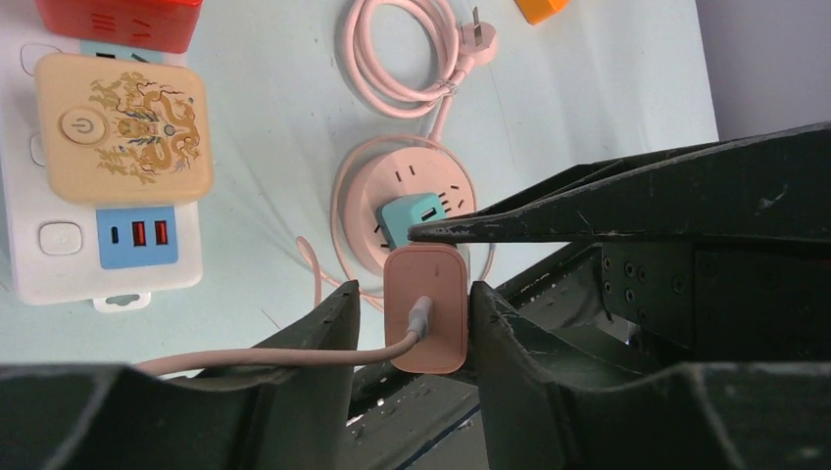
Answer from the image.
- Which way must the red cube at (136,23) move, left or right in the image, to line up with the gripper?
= right
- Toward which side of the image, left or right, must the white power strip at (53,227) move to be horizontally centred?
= right
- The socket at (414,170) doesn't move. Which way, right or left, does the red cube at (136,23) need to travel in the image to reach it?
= right
